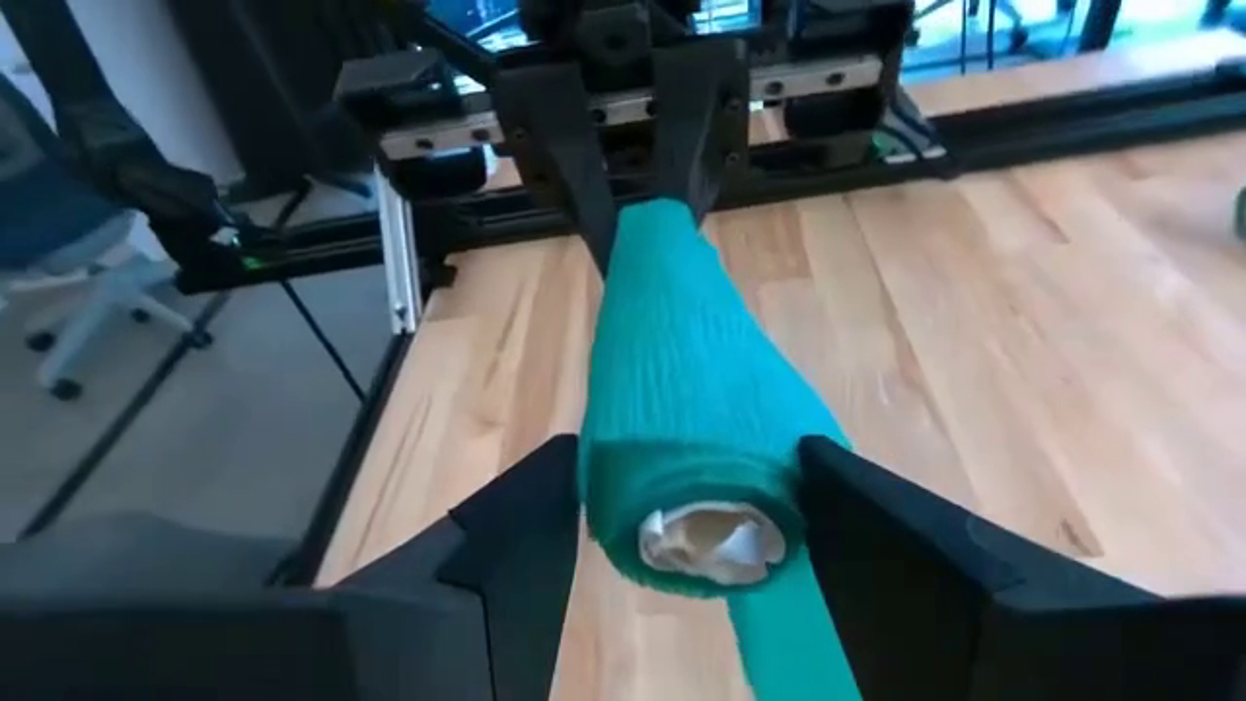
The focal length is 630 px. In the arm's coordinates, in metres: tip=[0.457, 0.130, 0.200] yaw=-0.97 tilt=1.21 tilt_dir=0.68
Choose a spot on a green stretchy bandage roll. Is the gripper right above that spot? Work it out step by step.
Green stretchy bandage roll: at (703, 409)
Where the gripper would land: (695, 459)
Offset right in the image ≈ 0.003 m
Offset up in the image ≈ 0.001 m
Image right, in the arm's axes = (cos(yaw), sin(yaw)) = (cos(-0.97), sin(-0.97)) = (0.565, -0.825)
Image up, in the arm's axes = (-sin(yaw), cos(yaw)) = (0.825, 0.565)
Move = offset right * image right + offset up * image up = 0.003 * (0.565, -0.825) + 0.001 * (0.825, 0.565) = (0.003, -0.002) m
Target = tip + move = (0.457, 0.130) + (0.003, -0.002) = (0.460, 0.128) m
Distance to move = sqrt(0.003^2 + (-0.002)^2) = 0.004 m
Lined up (within 0.02 m)? 0.004 < 0.02, so yes
